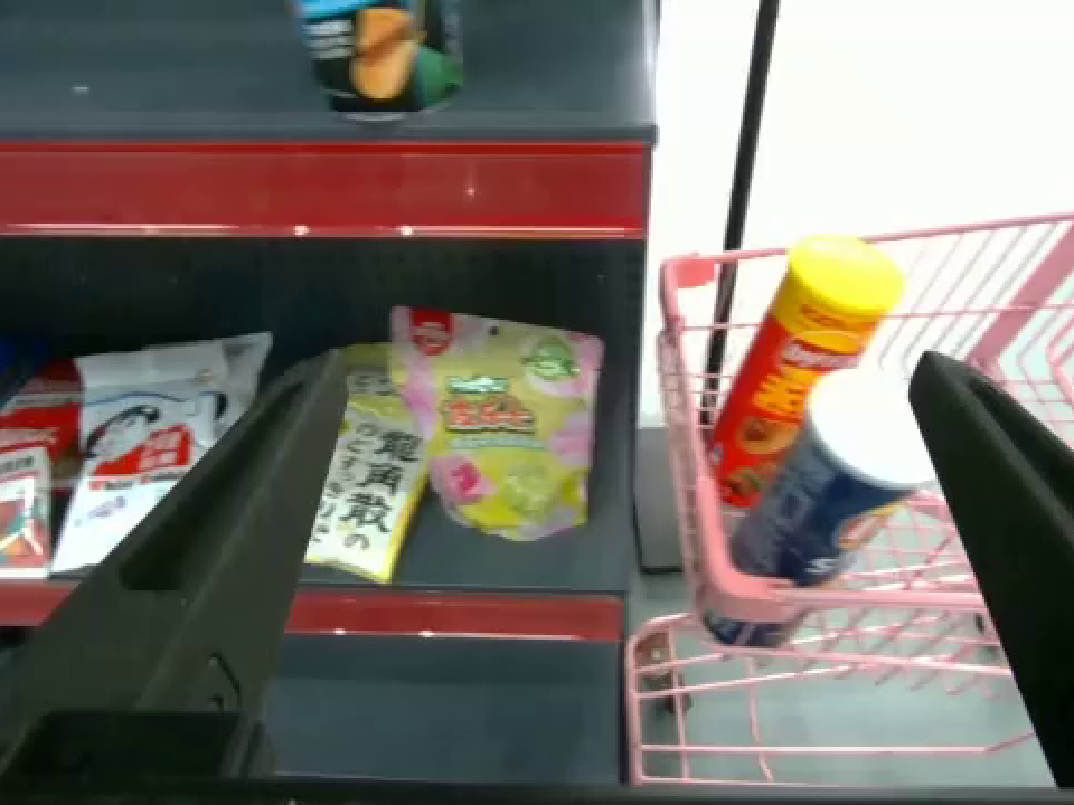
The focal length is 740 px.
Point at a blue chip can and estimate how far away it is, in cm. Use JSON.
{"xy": [820, 497], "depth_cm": 35.7}
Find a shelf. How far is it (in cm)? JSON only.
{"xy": [258, 184], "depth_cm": 32.8}
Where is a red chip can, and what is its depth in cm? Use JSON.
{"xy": [790, 367], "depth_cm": 46.2}
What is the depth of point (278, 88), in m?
0.351
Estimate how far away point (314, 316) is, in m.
0.794
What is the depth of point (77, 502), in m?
0.667
